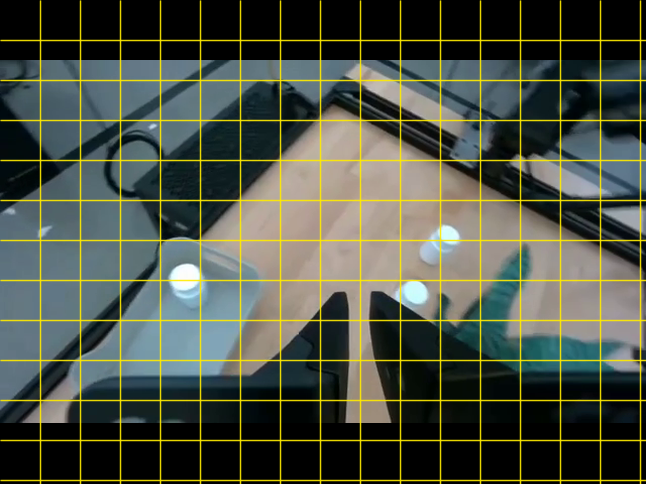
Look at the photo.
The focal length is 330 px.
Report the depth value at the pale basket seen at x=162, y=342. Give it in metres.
0.427 meters.
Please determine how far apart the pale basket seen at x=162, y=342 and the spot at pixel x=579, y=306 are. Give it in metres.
0.683 meters.
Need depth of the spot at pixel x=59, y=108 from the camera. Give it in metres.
1.637 meters.
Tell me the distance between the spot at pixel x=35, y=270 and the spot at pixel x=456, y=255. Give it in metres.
1.499 meters.
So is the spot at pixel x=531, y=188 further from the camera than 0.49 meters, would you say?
Yes.
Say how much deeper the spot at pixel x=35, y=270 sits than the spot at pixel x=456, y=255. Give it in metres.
0.656 meters.
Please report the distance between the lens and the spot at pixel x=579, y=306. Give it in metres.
0.574 meters.
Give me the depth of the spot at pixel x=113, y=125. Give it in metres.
1.648 meters.
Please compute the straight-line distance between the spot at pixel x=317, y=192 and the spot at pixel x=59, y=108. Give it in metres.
1.794 meters.
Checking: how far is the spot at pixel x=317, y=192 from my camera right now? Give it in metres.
0.597 meters.
